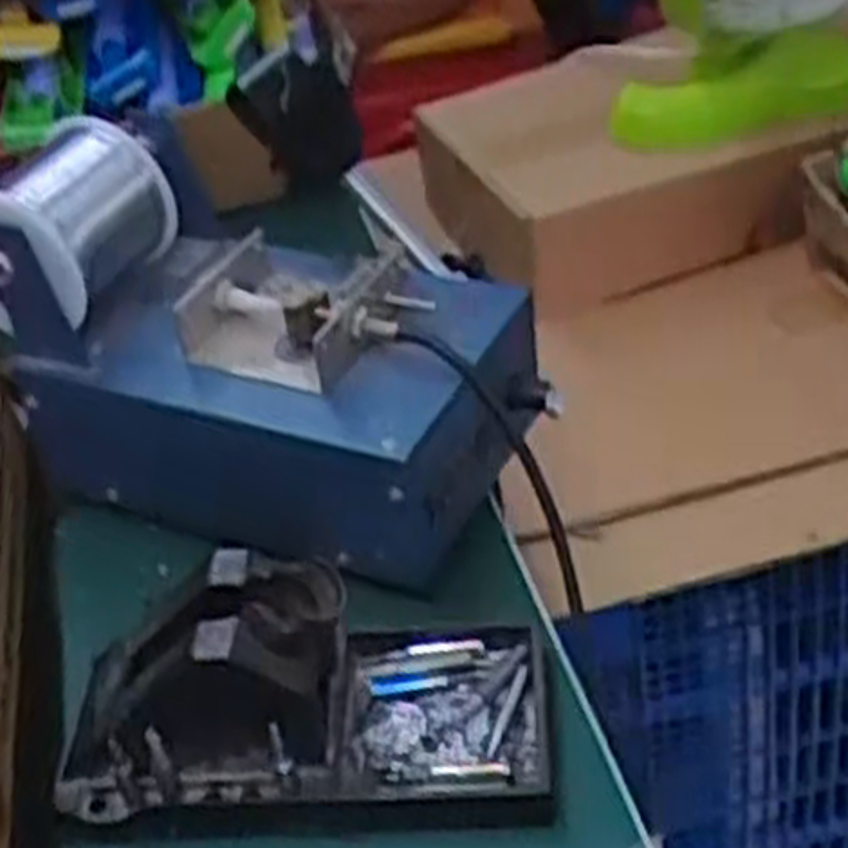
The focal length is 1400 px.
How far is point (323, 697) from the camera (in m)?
0.42
